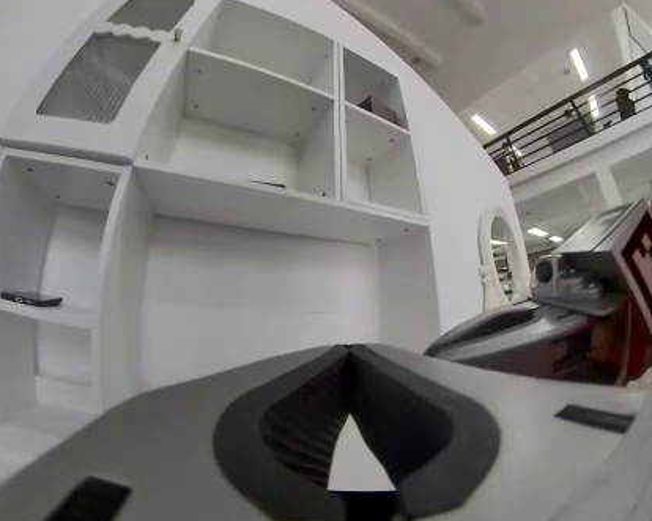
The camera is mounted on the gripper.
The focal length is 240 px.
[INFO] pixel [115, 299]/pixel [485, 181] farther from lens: pixel [485, 181]
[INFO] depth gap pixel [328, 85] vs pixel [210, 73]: 5.7 inches
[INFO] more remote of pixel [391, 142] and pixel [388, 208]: pixel [391, 142]
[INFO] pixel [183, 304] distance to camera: 19.5 inches
